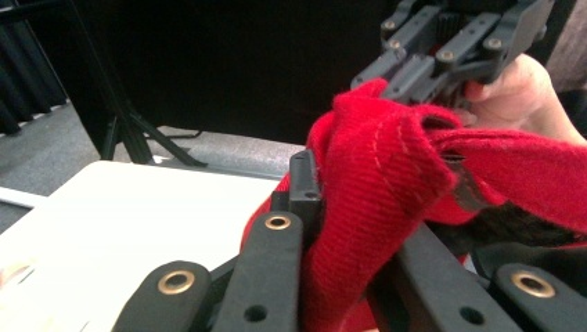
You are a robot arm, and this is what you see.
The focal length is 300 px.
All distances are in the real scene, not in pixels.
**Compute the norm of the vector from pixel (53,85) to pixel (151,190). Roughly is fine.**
2.2 meters.

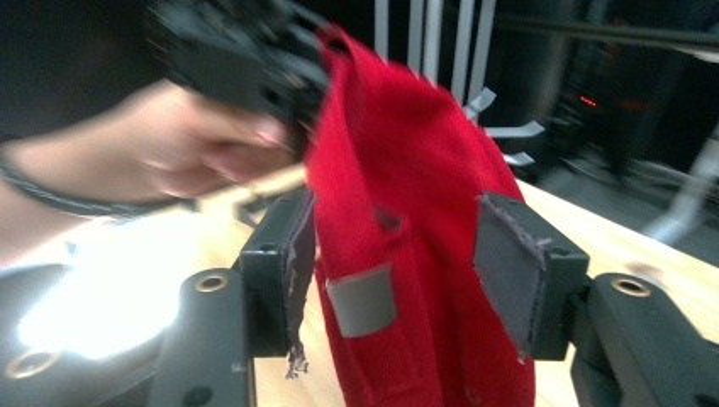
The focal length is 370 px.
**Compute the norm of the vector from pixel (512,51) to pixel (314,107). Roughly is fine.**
1.7 meters.

